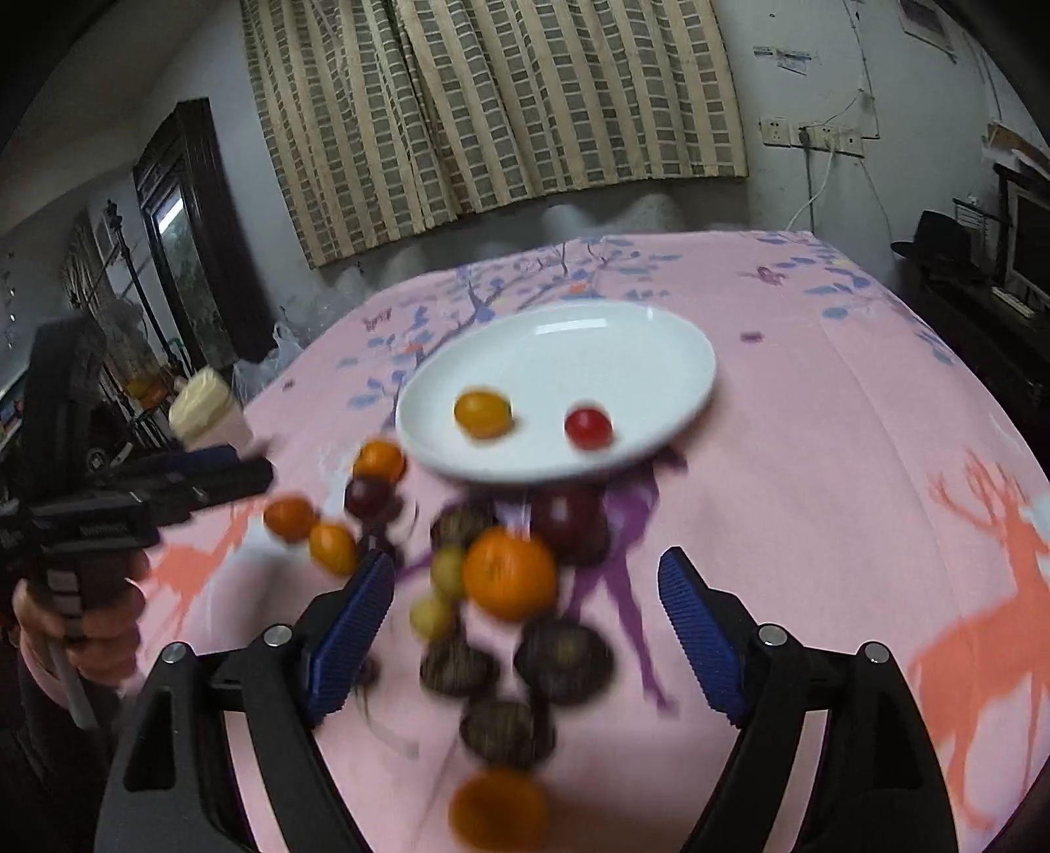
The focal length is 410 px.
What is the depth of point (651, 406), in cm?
28.6
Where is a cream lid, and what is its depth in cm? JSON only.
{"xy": [204, 411], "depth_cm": 31.3}
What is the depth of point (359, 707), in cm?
16.3
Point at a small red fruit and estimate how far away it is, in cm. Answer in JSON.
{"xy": [588, 427], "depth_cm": 24.8}
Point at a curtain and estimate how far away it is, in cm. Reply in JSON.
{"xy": [499, 105], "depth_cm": 75.2}
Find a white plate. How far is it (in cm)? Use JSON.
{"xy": [644, 342], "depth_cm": 34.5}
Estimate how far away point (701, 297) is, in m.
0.420
